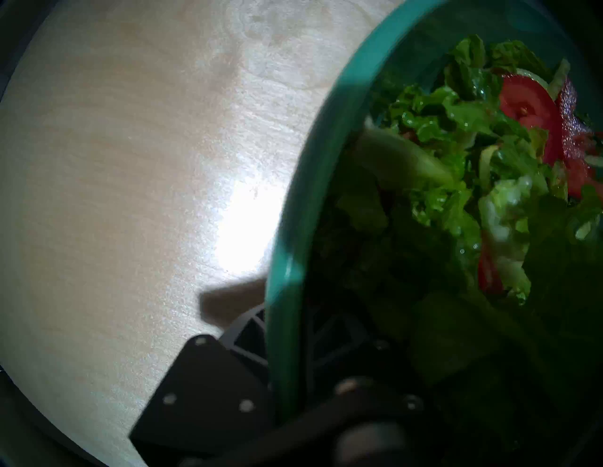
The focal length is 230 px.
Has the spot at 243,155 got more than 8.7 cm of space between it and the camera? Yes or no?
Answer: yes
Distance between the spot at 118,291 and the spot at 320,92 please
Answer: Somewhere around 16.9 cm.
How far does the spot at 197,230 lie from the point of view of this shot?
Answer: Roughly 12.7 cm from the viewpoint.
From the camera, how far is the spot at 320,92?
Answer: Its depth is about 12.0 cm.
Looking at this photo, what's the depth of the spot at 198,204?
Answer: I'd estimate 12.5 cm.
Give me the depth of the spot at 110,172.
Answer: Close to 12.4 cm.
